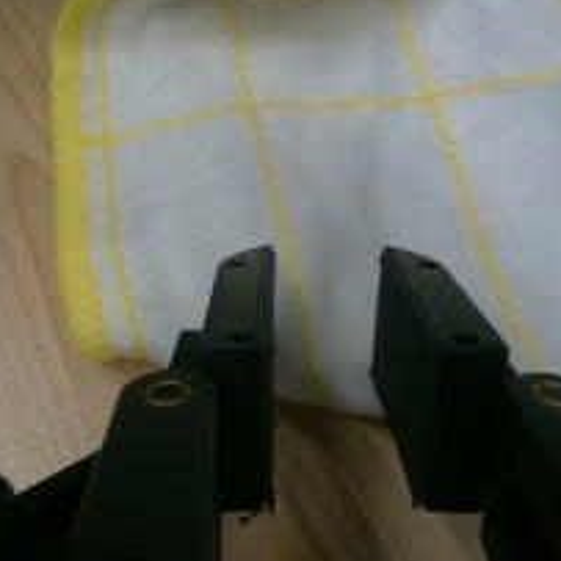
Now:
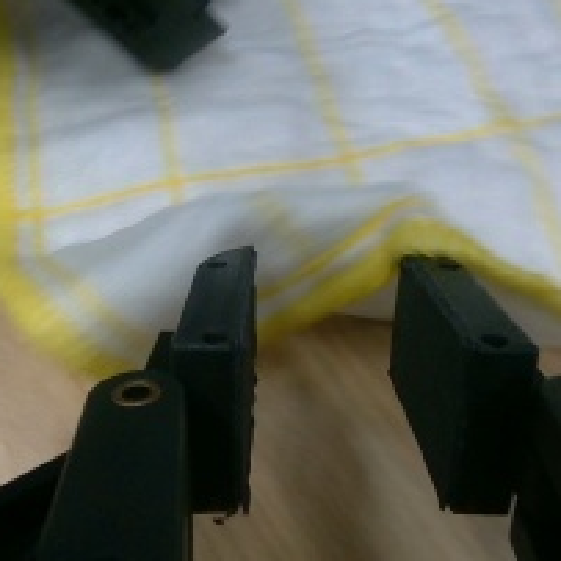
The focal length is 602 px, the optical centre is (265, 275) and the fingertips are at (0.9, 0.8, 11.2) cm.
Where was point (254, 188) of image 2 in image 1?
[334, 125]
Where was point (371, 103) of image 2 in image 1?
[457, 39]
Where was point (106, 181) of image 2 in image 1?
[179, 108]
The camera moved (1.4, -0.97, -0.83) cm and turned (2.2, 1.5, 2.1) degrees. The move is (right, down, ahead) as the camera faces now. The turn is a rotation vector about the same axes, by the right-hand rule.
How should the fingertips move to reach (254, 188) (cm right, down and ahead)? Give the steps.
In image 1: (334, 125)
Lens distortion: small
Without the rotation = (334, 125) rotated by (-2.2, -1.5, -2.1) degrees = (312, 148)
Parallax in x = 312 − 254 = 58 px
Pixels from centre = 312 − 265 = 47 px
Depth = (focal length × move right − pixels from centre × move ahead) ÷ parallax = (602 × 1.4 − 47 × (-0.83)) ÷ 58 = (842.8 − (-39.01)) ÷ 58 = 881.81 ÷ 58 = 15.2 cm
Right of the camera = (x − centre x) × depth ÷ focal length = (254 − 265) × 15.2 ÷ 602 = -0.3 cm
Down from the camera = (y − centre y) × depth ÷ focal length = (188 − 275) × 15.2 ÷ 602 = -2.2 cm
From the fingertips = (right, down, depth) − fingertips = (-0.3, -2.2, 15.2) − (0.9, 0.8, 11.2) = (-1.2, -3.0, 4.0) cm
Between the fingers? no
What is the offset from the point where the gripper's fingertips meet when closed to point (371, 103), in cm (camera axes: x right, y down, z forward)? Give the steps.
In image 1: (457, 39)
Lens distortion: small
Without the rotation = (457, 39) rotated by (-2.2, -1.5, -2.1) degrees = (429, 61)
Parallax in x = 429 − 371 = 58 px
Pixels from centre = 429 − 265 = 164 px
Depth = (focal length × move right − pixels from centre × move ahead) ÷ parallax = (602 × 1.4 − 164 × (-0.83)) ÷ 58 = (842.8 − (-136.12)) ÷ 58 = 978.92 ÷ 58 = 16.9 cm
Right of the camera = (x − centre x) × depth ÷ focal length = (371 − 265) × 16.9 ÷ 602 = 3.0 cm
Down from the camera = (y − centre y) × depth ÷ focal length = (103 − 275) × 16.9 ÷ 602 = -4.8 cm
From the fingertips = (right, down, depth) − fingertips = (3.0, -4.8, 16.9) − (0.9, 0.8, 11.2) = (2.1, -5.6, 5.7) cm
Between the fingers? no
